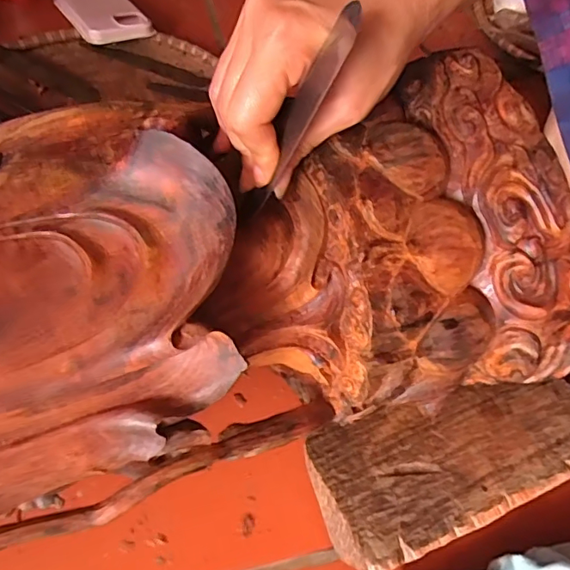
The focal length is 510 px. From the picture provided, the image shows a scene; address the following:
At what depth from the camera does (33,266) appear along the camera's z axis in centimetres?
23.1

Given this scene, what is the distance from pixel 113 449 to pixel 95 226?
0.105 m

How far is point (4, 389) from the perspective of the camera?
217 millimetres

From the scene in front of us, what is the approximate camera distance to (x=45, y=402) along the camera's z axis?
0.738 feet

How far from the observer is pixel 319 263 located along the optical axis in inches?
10.67

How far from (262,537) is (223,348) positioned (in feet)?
0.641

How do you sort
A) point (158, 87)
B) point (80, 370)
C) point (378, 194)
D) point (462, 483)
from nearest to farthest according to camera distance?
1. point (80, 370)
2. point (378, 194)
3. point (462, 483)
4. point (158, 87)

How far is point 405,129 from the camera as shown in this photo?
0.936 ft

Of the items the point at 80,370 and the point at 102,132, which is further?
the point at 102,132

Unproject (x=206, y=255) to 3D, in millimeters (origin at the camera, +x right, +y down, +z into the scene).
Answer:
(-36, -14, 234)

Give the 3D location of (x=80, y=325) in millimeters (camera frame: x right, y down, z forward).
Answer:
(-91, 17, 227)

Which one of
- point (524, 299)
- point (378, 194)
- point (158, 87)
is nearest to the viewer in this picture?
point (378, 194)

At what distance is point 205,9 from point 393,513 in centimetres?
72.8

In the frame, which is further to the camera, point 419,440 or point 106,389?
point 419,440

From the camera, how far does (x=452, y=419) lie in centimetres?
36.5

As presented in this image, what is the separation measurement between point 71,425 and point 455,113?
0.881ft

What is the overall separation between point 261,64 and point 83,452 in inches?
7.50

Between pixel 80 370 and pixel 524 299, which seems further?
pixel 524 299

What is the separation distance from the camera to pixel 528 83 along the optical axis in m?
0.673

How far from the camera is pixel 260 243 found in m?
0.284

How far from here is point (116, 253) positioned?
241mm

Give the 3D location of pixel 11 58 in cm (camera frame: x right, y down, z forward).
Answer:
(-32.8, -27.3, 58.7)

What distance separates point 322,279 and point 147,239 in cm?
9.3
